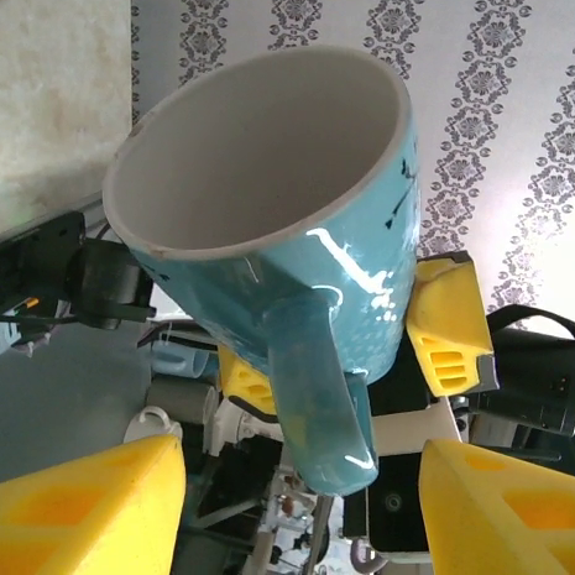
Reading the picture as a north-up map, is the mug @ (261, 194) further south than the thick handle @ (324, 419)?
No.
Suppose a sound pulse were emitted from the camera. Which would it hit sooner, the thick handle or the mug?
The thick handle.
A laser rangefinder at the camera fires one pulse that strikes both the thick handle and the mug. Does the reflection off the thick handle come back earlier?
Yes.
